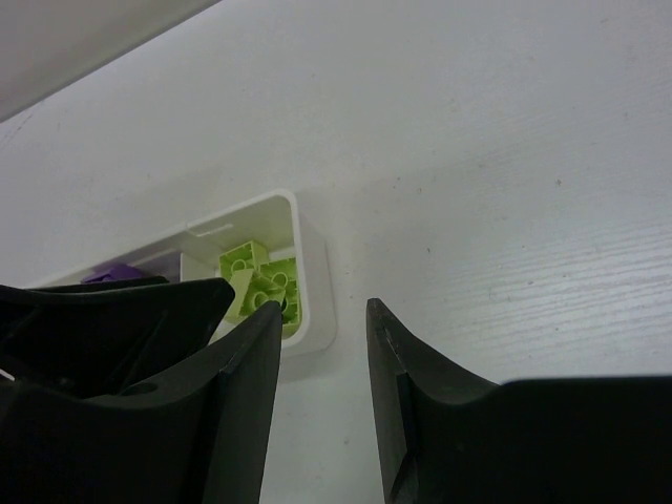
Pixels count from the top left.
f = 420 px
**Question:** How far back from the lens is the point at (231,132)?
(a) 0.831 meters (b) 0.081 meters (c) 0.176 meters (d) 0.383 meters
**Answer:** (d) 0.383 meters

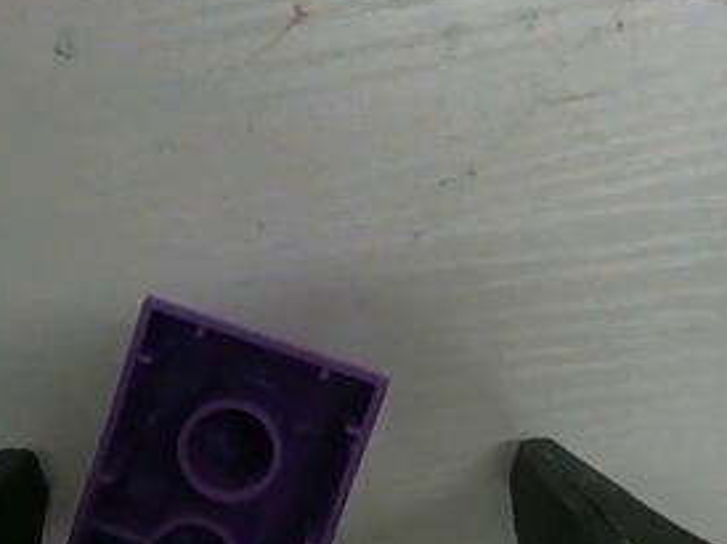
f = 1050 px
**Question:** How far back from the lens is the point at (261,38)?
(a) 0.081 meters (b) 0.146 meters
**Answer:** (b) 0.146 meters

